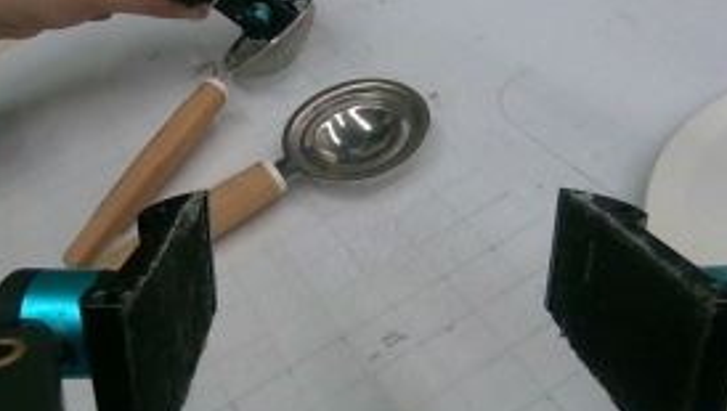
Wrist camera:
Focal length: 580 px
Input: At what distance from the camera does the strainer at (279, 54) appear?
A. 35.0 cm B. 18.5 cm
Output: A. 35.0 cm
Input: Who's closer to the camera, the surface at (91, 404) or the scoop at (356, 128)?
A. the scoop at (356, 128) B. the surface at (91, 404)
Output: B. the surface at (91, 404)
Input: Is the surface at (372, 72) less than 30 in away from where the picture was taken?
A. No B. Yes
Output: B. Yes
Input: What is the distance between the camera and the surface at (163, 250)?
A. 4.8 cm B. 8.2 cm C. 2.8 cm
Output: B. 8.2 cm
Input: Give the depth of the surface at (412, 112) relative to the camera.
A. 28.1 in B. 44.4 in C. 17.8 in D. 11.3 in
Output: D. 11.3 in
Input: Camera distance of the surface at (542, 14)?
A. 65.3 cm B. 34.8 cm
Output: B. 34.8 cm
